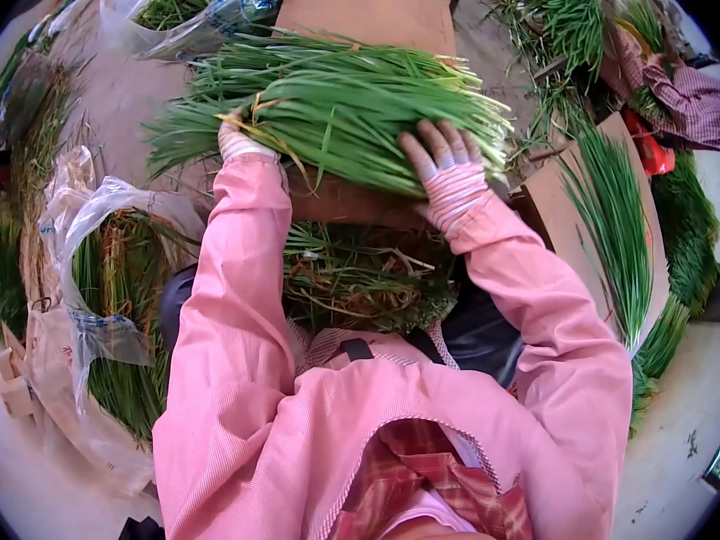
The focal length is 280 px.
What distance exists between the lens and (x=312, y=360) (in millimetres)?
426

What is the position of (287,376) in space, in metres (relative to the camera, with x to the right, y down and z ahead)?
(-0.077, 0.114, 0.273)

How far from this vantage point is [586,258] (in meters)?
0.387

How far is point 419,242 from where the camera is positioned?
0.564 metres

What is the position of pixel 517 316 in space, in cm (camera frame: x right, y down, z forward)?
(20.2, 5.8, 30.8)

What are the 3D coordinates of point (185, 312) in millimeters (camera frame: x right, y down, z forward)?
(-185, 45, 250)

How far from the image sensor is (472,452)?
150mm

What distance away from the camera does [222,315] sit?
0.845 ft

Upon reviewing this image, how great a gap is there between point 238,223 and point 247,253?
0.127ft

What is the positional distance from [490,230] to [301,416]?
26.9 centimetres

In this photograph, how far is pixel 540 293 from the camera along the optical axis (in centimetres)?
25.3

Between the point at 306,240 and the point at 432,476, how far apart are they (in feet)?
1.695

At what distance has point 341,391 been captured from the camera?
235mm

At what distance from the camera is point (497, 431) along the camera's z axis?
0.594 feet

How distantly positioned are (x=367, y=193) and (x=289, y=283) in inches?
11.75

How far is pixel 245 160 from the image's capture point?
289mm

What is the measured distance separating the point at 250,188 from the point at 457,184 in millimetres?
244
